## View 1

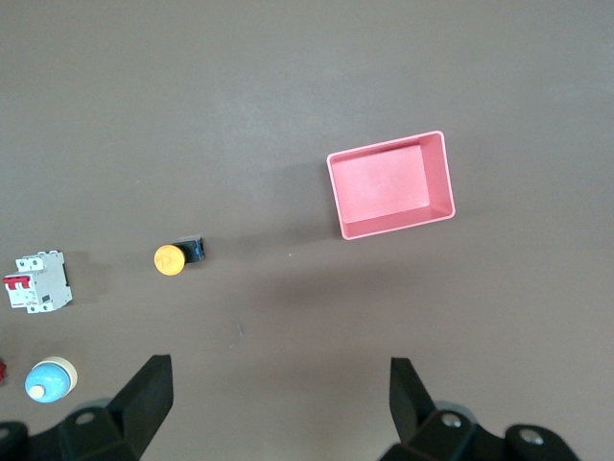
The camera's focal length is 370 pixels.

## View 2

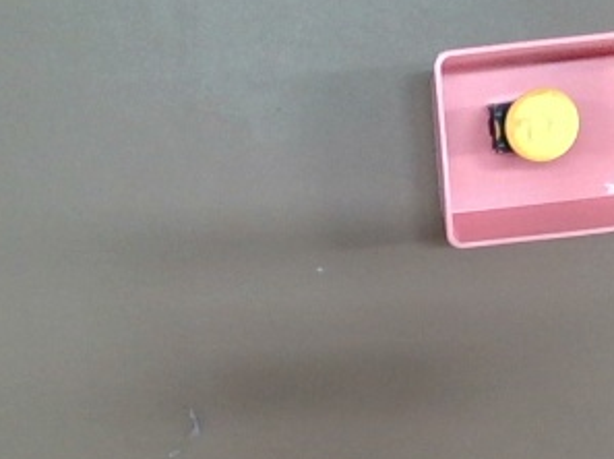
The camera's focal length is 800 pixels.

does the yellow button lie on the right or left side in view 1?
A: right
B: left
B

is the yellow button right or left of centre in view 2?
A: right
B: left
A

